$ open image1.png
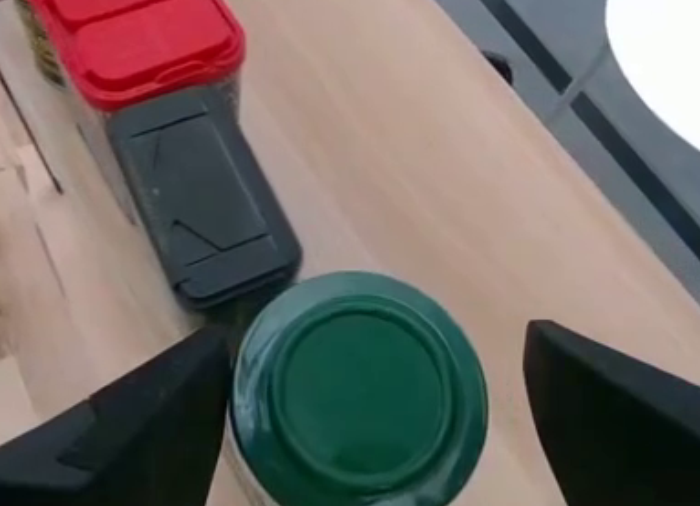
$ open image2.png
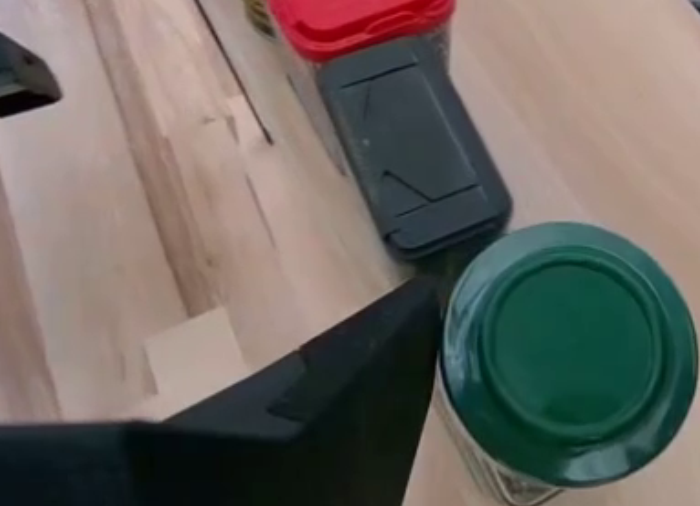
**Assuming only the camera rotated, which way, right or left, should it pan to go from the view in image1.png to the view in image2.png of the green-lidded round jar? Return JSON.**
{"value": "left"}

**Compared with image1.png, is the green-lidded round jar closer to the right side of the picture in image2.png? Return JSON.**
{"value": "yes"}

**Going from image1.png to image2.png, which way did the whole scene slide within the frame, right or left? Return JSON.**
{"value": "right"}

